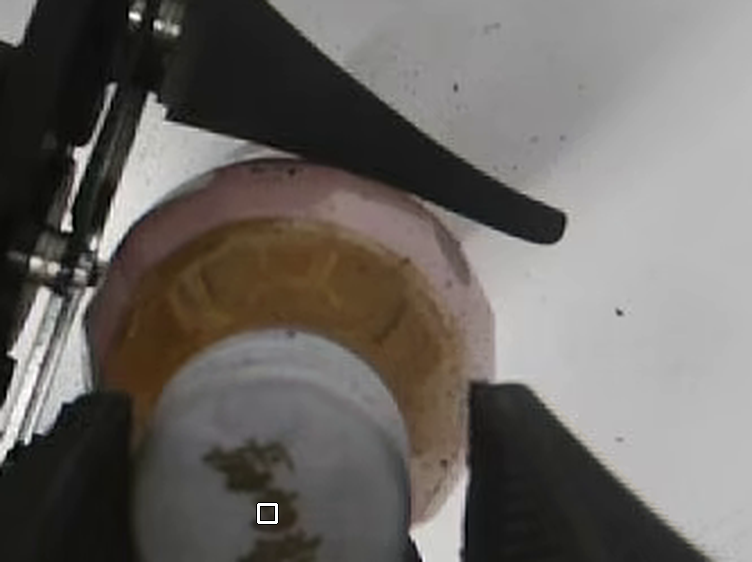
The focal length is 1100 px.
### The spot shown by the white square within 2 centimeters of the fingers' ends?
yes

